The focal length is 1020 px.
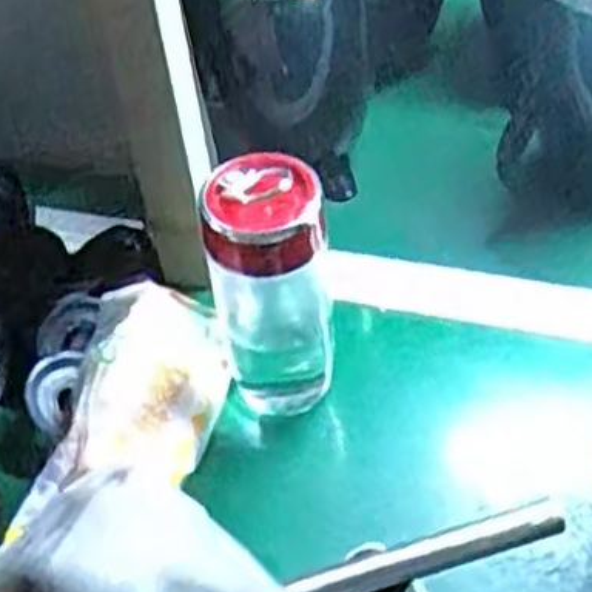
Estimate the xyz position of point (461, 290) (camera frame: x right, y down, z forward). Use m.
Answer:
(0.122, -0.004, 0.759)

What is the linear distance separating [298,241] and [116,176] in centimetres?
27.5

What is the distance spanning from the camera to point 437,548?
0.528 meters

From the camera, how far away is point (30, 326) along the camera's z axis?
2.239 feet

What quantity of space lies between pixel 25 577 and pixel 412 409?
17.23 inches

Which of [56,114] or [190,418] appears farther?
[56,114]

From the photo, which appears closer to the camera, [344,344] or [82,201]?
[344,344]

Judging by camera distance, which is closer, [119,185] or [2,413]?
[2,413]

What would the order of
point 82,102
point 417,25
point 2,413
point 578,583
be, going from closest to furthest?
point 578,583 < point 2,413 < point 82,102 < point 417,25

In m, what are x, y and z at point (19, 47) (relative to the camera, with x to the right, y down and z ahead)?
(-0.200, -0.180, 0.724)

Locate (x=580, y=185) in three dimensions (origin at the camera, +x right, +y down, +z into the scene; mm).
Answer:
(213, -83, 766)

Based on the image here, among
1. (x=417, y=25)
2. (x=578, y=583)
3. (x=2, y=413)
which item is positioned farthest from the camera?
(x=417, y=25)

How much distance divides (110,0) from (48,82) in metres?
0.094

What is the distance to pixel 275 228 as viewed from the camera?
0.542 meters

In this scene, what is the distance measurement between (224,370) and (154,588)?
40.1 cm

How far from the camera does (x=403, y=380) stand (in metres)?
0.688

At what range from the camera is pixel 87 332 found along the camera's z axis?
2.241ft

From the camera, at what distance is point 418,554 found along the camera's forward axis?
52.4 centimetres

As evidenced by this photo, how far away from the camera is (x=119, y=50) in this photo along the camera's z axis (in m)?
0.705

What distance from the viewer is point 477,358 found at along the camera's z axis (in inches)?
27.36

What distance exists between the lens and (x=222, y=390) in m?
0.665

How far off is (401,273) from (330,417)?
13.9 cm

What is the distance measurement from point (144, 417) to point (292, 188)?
0.168 metres
